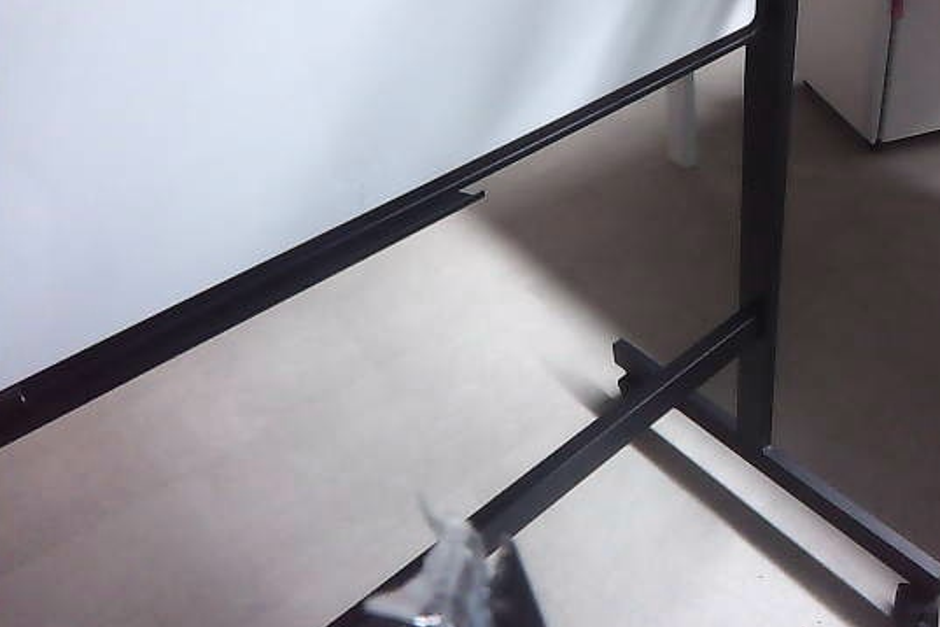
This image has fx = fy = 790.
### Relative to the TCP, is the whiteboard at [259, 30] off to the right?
No

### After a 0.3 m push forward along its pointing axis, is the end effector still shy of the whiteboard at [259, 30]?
Yes

